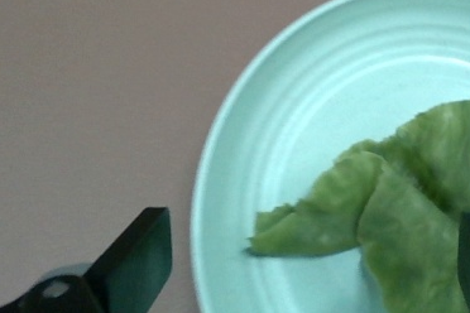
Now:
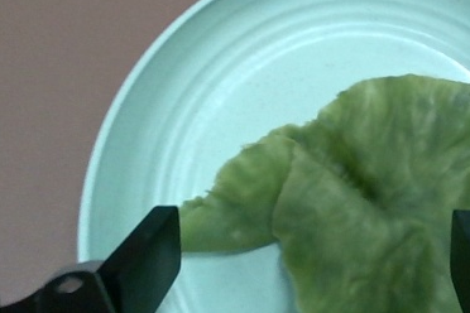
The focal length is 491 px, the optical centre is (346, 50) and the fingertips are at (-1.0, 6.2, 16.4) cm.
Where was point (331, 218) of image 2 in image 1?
[413, 227]
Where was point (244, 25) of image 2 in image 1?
[326, 47]
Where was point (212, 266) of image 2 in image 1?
[301, 267]
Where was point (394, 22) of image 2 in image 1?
[462, 47]
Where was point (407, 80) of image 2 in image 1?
out of view
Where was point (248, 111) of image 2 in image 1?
[330, 126]
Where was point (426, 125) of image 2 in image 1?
out of view
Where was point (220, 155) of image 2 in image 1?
[306, 166]
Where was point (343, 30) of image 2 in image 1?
[414, 54]
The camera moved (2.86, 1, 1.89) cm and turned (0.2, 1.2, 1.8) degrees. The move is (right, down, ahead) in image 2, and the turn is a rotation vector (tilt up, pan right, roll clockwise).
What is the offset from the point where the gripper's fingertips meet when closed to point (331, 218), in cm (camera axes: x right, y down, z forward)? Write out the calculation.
Match in image 1: (413, 227)
Lens distortion: small
Without the rotation = (413, 227) rotated by (-0.2, -1.2, -1.8) degrees = (408, 226)
Shift in x = 408 − 331 = 77 px
Pixels from centre = 408 − 346 = 62 px
Depth = (focal length × move right − pixels from centre × move ahead) / shift = (491 × 2.86 − 62 × 1.89) / 77 = (1404.26 − 117.18) / 77 = 1287.08 / 77 = 16.7 cm
Right of the camera = (x − centre x) × depth / focal length = (331 − 346) × 16.7 / 491 = -0.5 cm
Down from the camera = (y − centre y) × depth / focal length = (218 − 50) × 16.7 / 491 = 5.7 cm
From the fingertips = (right, down, depth) − fingertips = (-0.5, 5.7, 16.7) − (-1.0, 6.2, 16.4) = (0.5, -0.5, 0.3) cm
Between the fingers? yes
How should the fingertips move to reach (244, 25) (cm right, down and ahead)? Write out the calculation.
Match in image 1: (326, 47)
Lens distortion: small
Without the rotation = (326, 47) rotated by (-0.2, -1.2, -1.8) degrees = (316, 50)
Shift in x = 316 − 244 = 72 px
Pixels from centre = 316 − 346 = -30 px
Depth = (focal length × move right − pixels from centre × move ahead) / shift = (491 × 2.86 − (-30) × 1.89) / 72 = (1404.26 − (-56.7)) / 72 = 1460.96 / 72 = 20.3 cm
Right of the camera = (x − centre x) × depth / focal length = (244 − 346) × 20.3 / 491 = -4.2 cm
Down from the camera = (y − centre y) × depth / focal length = (25 − 50) × 20.3 / 491 = -1.0 cm
From the fingertips = (right, down, depth) − fingertips = (-4.2, -1.0, 20.3) − (-1.0, 6.2, 16.4) = (-3.2, -7.2, 3.9) cm
Between the fingers? no
